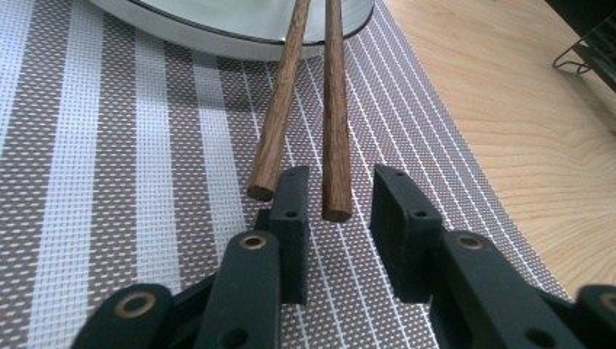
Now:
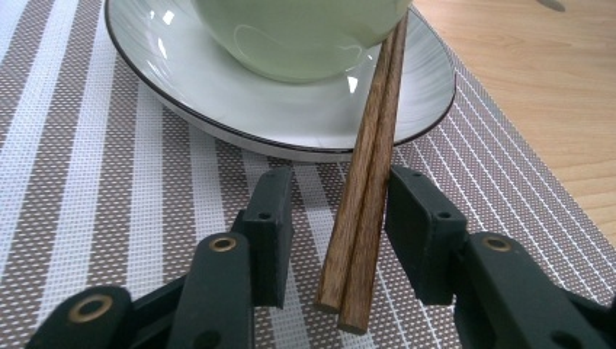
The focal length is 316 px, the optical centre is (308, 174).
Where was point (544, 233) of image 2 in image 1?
[435, 167]
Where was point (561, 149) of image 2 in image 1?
[466, 105]
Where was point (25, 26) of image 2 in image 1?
out of view
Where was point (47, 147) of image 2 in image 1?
out of view
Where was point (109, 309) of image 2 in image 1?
on the gripper
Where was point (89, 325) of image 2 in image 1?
on the gripper
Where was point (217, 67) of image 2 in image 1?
out of view
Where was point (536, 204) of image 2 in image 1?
[434, 143]
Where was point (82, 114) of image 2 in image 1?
out of view
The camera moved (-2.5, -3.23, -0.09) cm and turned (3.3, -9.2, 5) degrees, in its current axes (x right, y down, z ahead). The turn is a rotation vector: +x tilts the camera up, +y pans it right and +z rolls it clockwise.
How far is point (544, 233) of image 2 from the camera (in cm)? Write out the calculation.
Same point in image 1: (435, 167)
Lens distortion: small
Corrected for the turn = (435, 167) rotated by (-3.3, 9.2, -5) degrees = (498, 171)
Disparity in y = 171 - 233 = -62 px
Pixels from centre = 171 - 174 = -3 px
Depth = (focal length * move down - pixels from centre * move ahead) / disparity = (316 * (-3.23) - (-3) * (-0.09)) / (-62) = (-1020.68 - 0.27) / (-62) = -1020.95 / (-62) = 16.5 cm
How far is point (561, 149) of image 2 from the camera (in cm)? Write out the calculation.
Same point in image 1: (466, 105)
Lens distortion: small
Corrected for the turn = (466, 105) rotated by (-3.3, 9.2, -5) degrees = (526, 101)
Disparity in y = 101 - 149 = -48 px
Pixels from centre = 101 - 174 = -73 px
Depth = (focal length * move down - pixels from centre * move ahead) / disparity = (316 * (-3.23) - (-73) * (-0.09)) / (-48) = (-1020.68 - 6.57) / (-48) = -1027.25 / (-48) = 21.4 cm
